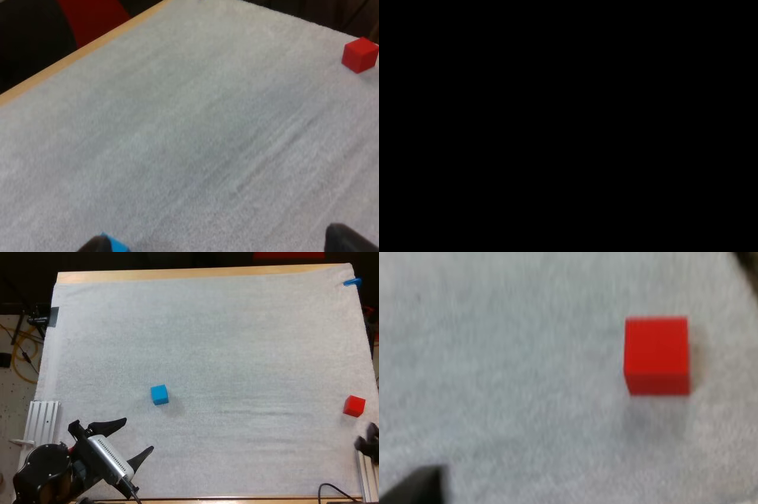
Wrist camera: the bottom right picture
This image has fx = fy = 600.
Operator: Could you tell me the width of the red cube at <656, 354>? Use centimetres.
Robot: 3.2 centimetres, roughly.
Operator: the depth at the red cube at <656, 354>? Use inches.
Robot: Maybe 11.9 inches.
